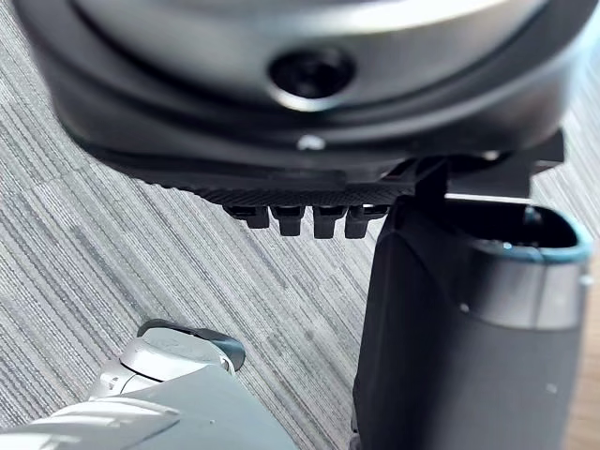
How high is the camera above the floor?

60.8cm

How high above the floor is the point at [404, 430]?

56.4cm

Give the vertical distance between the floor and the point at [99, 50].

56.4cm

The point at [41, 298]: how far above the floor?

0.0cm

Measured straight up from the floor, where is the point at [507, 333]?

58.1cm

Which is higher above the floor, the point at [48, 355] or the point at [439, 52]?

the point at [439, 52]

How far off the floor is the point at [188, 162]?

55.3cm

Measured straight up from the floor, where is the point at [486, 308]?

58.0cm

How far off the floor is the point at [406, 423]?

56.5cm

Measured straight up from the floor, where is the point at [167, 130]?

55.8cm

